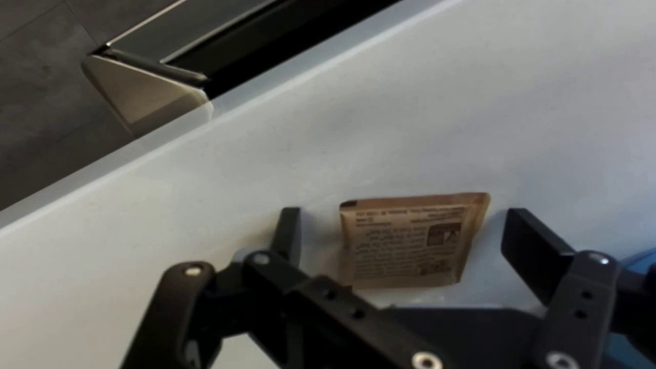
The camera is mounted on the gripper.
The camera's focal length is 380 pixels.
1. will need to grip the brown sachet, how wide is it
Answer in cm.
5.3
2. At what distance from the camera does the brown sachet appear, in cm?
15.3
